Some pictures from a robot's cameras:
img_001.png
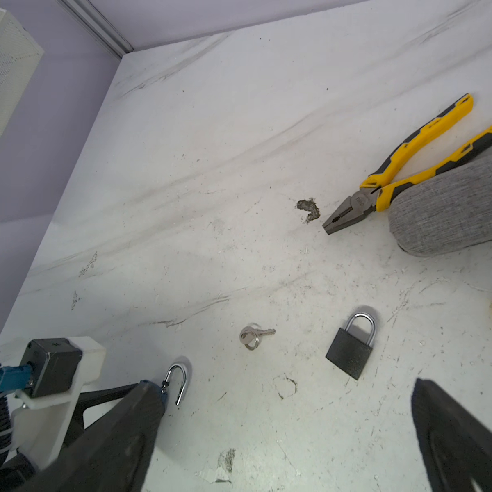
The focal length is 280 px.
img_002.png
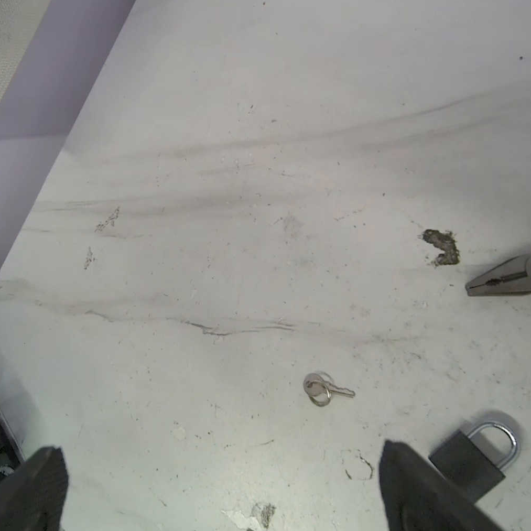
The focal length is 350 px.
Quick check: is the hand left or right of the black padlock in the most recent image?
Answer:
Left.
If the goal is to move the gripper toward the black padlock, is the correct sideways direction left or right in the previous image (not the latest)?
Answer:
Right.
